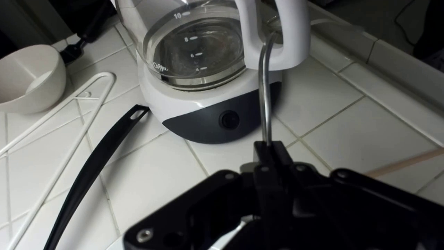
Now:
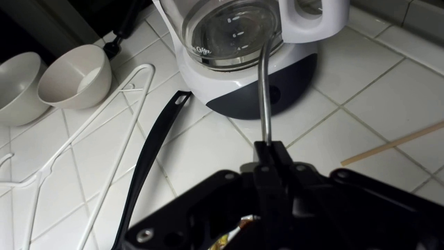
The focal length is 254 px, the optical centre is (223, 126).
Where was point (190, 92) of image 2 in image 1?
[148, 108]
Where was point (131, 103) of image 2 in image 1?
[84, 113]
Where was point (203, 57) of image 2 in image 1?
[162, 74]
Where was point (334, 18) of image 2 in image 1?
[295, 50]
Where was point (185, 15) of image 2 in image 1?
[148, 29]
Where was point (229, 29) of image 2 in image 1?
[190, 48]
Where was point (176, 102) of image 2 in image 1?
[131, 117]
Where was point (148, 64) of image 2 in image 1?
[109, 73]
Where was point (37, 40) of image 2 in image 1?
[3, 31]
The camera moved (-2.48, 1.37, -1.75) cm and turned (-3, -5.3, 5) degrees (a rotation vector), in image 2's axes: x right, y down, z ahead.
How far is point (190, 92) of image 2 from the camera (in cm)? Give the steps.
Match in image 1: (148, 108)
Lens distortion: small
Corrected for the turn = (148, 108) rotated by (3, 5.3, -5) degrees = (171, 101)
Parallax in x = 171 - 190 = -19 px
Pixels from centre = 171 - 223 = -52 px
Depth = (focal length * move right - pixels from centre * move ahead) / parallax = (254 * (-2.48) - (-52) * (-1.75)) / (-19) = (-629.92 - 91) / (-19) = -720.92 / (-19) = 37.9 cm
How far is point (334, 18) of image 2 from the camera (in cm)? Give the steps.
Match in image 1: (295, 50)
Lens distortion: small
Corrected for the turn = (295, 50) rotated by (3, 5.3, -5) degrees = (315, 25)
Parallax in x = 315 - 334 = -19 px
Pixels from centre = 315 - 223 = 92 px
Depth = (focal length * move right - pixels from centre * move ahead) / parallax = (254 * (-2.48) - 92 * (-1.75)) / (-19) = (-629.92 - (-161)) / (-19) = -468.92 / (-19) = 24.7 cm
